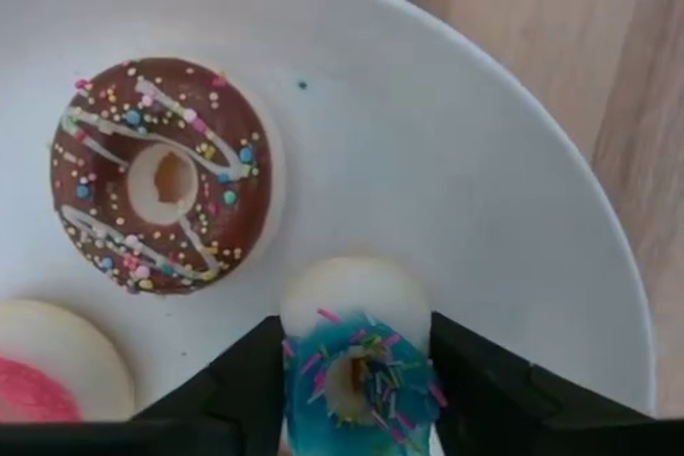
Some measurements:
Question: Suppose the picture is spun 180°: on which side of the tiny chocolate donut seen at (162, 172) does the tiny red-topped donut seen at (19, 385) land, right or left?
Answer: Right

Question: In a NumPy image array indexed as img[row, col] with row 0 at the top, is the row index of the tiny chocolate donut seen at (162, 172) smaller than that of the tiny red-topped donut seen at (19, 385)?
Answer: Yes

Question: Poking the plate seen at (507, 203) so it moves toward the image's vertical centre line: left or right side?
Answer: Right

